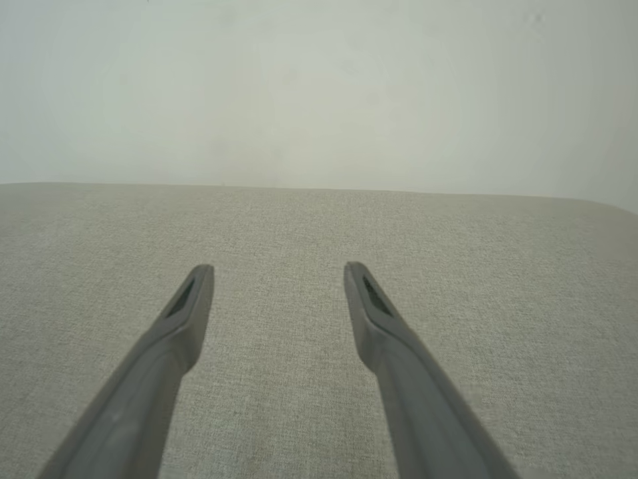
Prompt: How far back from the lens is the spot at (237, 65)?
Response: 21.8 in from the camera.

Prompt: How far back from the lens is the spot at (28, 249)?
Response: 12.3 in from the camera.

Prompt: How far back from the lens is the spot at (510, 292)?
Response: 10.8 in from the camera.

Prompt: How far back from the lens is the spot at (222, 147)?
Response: 24.6 in from the camera.

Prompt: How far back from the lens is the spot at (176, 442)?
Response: 6.7 in from the camera.

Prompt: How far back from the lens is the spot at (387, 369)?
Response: 3.0 in from the camera.

